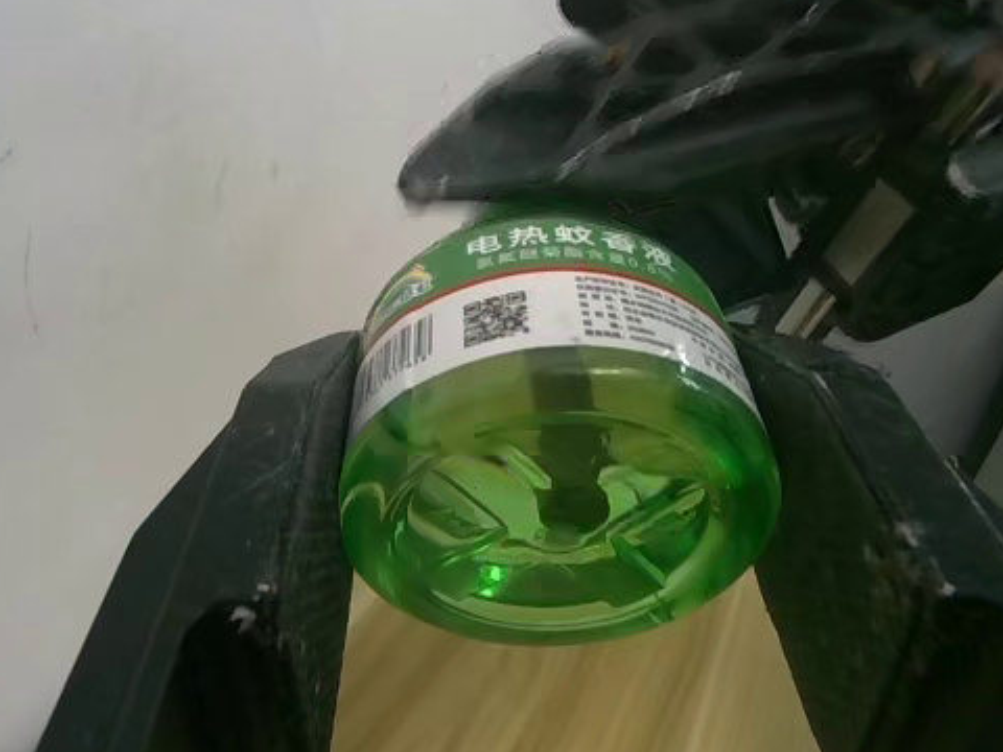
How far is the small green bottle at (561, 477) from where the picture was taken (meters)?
The camera is 0.076 m from the small green bottle at (561, 477).
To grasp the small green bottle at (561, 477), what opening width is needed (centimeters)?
Approximately 3.7 cm.
